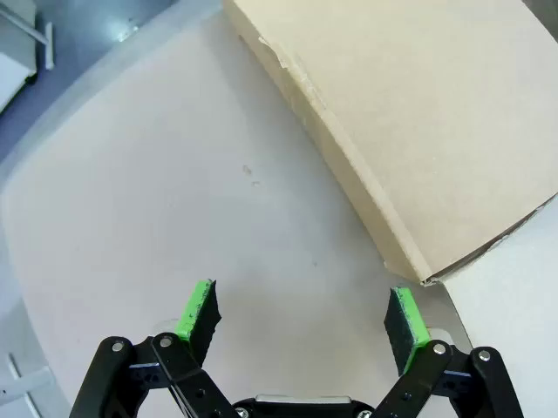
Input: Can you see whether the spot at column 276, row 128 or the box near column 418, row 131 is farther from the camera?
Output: the spot at column 276, row 128
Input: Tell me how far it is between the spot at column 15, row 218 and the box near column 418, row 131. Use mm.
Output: 434 millimeters
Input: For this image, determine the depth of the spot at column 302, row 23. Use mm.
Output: 145 millimeters
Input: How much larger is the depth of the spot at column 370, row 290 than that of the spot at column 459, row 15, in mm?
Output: 101 millimeters
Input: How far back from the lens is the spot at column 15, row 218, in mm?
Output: 300 millimeters
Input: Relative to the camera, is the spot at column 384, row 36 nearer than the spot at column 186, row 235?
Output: yep
